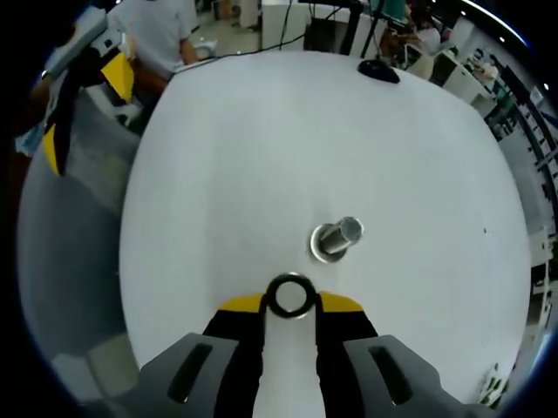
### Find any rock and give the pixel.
I don't see any rock in this image.

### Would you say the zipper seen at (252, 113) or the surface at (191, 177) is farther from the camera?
This photo doesn't show any zipper.

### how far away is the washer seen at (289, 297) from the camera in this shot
0.156 metres

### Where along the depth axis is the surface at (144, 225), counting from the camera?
0.170 metres

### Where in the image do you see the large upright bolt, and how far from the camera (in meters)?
(336, 238), 0.119 metres

